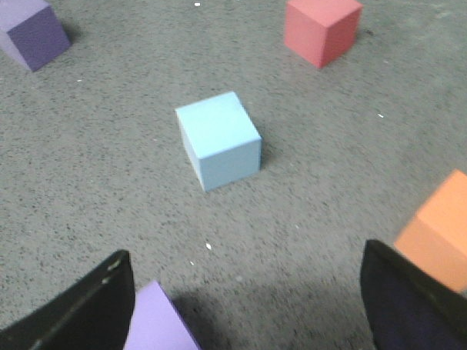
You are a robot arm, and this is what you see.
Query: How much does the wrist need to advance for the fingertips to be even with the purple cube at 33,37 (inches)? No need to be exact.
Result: ~14 in
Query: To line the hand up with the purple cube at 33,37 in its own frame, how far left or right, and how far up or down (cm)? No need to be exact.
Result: 25 cm left; 6 cm up
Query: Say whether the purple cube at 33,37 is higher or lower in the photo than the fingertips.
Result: higher
